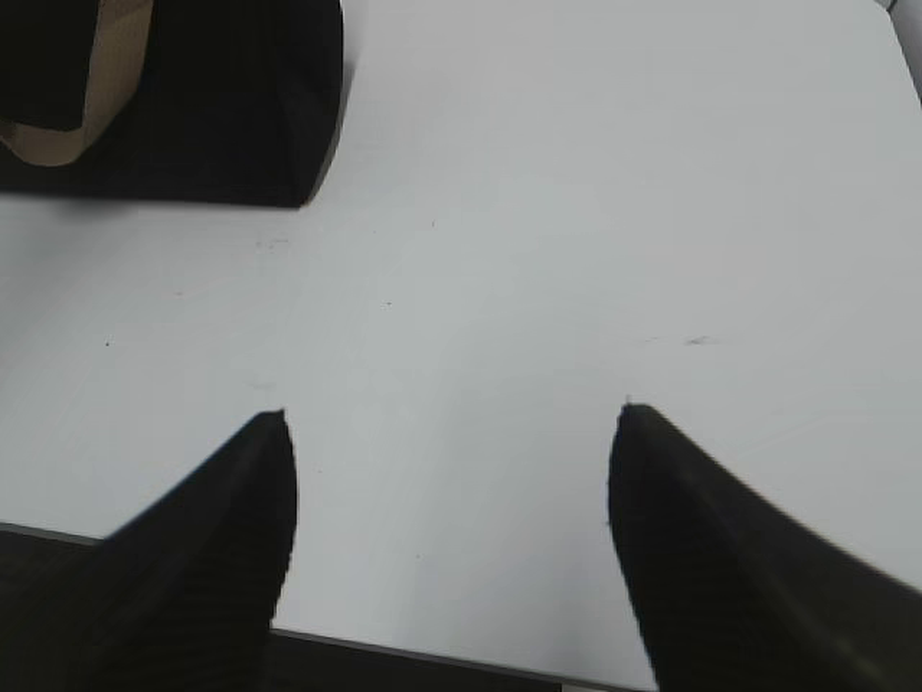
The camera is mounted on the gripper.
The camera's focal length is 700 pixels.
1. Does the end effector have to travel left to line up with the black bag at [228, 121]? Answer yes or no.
yes
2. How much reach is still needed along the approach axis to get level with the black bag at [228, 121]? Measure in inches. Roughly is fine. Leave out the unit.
12
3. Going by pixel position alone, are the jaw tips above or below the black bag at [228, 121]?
below
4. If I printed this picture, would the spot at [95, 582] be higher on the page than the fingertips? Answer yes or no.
no
